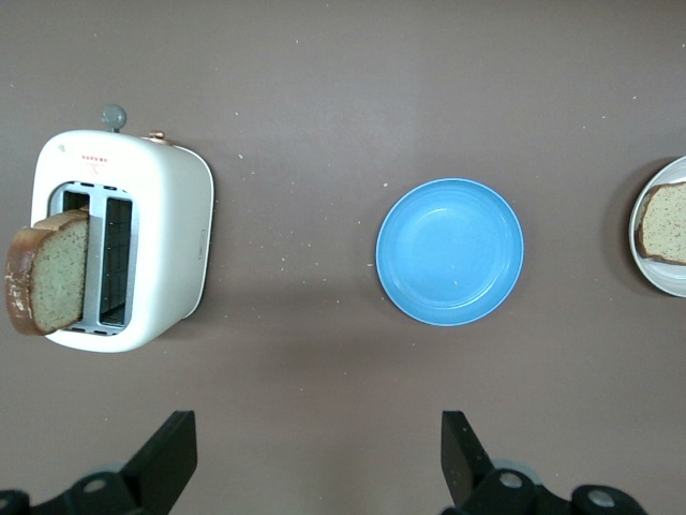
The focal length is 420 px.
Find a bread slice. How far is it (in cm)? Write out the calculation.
Position in the image: (46, 256)
Edge pixels: (42, 333), (48, 218)
Span in the image = √((48 − 42)² + (333 − 218)²) = 115 px
True span ≈ 10.2 cm
Distance = focal length × true span ÷ span in the image = 420 × 10.2 ÷ 115 = 37.3 cm
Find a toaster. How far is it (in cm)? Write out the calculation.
Position in the image: (146, 188)
Edge pixels: (115, 351), (125, 134)
Span in the image = √((125 − 115)² + (351 − 134)²) = 217 px
True span ≈ 21.7 cm
Distance = focal length × true span ÷ span in the image = 420 × 21.7 ÷ 217 = 42.0 cm
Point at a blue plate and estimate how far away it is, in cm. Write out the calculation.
Position in the image: (451, 240)
Edge pixels: (376, 252), (523, 252)
Span in the image = 523 − 376 = 147 px
True span ≈ 19.8 cm
Distance = focal length × true span ÷ span in the image = 420 × 19.8 ÷ 147 = 56.6 cm
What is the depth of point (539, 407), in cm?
61.5
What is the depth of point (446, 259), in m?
0.57
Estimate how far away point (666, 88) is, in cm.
55.2
